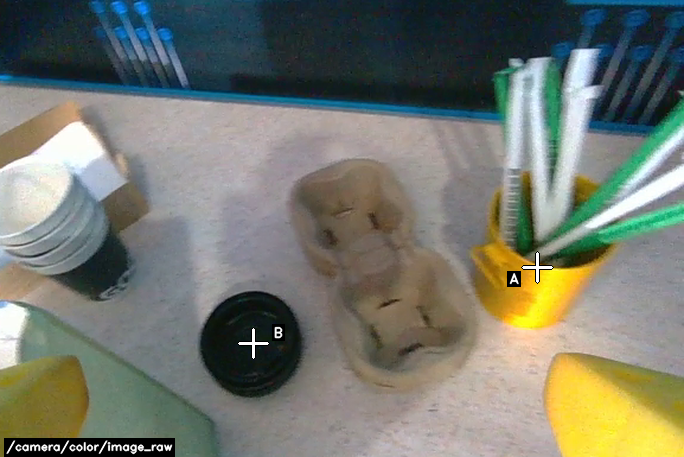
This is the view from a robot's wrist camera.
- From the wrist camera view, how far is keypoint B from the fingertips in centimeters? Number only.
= 34.6
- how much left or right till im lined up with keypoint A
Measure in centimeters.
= right 16.4
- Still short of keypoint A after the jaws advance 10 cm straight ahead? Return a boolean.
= true
